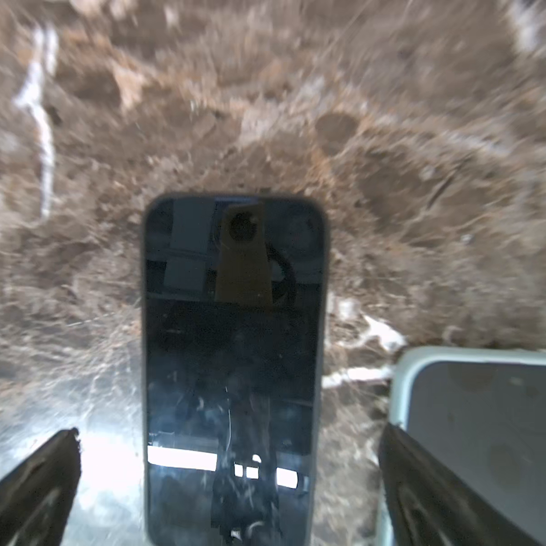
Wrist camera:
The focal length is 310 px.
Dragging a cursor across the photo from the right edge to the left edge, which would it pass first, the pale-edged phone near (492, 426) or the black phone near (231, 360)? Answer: The pale-edged phone.
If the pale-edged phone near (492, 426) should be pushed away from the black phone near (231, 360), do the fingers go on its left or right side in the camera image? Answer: Left.
